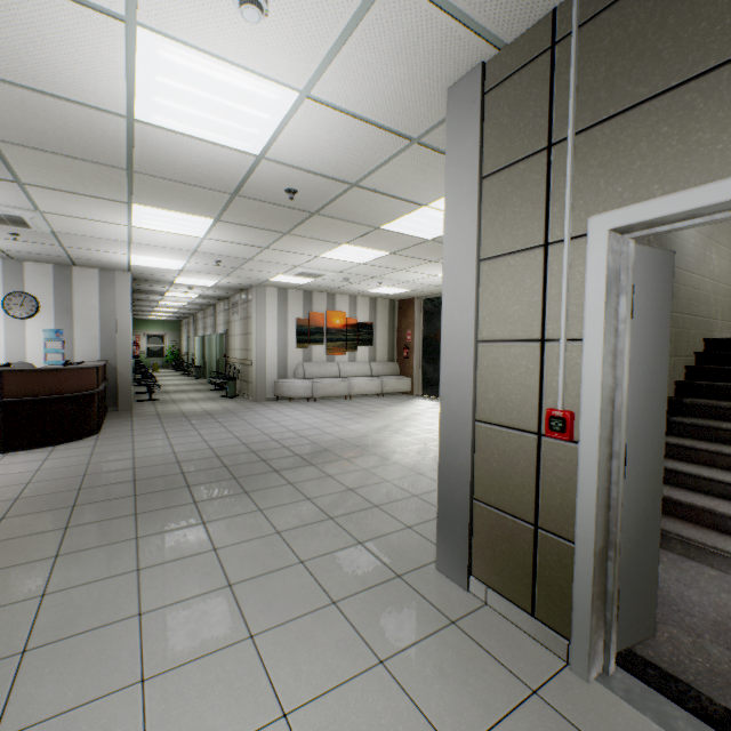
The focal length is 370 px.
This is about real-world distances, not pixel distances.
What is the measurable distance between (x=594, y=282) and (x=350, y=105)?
6.91 feet

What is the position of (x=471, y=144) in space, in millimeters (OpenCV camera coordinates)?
(657, -1375, 2273)

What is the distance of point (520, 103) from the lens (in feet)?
6.63

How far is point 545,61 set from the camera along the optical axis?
190 cm

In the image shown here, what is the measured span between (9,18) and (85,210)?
328cm

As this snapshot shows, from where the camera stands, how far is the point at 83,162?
3490 millimetres

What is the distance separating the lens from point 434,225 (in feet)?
16.8

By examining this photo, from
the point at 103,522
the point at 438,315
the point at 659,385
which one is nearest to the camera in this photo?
the point at 659,385

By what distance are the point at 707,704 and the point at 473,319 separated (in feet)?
6.84

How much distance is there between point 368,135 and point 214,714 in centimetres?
371

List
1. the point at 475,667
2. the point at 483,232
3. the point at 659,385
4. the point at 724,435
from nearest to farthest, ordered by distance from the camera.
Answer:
1. the point at 475,667
2. the point at 659,385
3. the point at 483,232
4. the point at 724,435

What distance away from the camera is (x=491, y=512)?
7.27ft

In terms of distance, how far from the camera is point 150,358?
80.1ft

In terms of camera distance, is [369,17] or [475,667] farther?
[369,17]

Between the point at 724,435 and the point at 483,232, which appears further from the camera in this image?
the point at 724,435

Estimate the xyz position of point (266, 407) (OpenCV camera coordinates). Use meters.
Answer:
(-2.57, 1.08, 9.51)

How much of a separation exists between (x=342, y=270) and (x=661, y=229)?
6964 millimetres

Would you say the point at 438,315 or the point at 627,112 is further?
the point at 438,315

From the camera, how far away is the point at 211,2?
72.8 inches

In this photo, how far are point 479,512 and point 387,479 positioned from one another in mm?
2166

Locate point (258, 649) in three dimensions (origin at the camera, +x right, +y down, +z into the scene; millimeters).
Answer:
(-550, 1462, 1883)

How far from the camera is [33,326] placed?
780 cm

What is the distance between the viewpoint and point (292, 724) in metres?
1.51
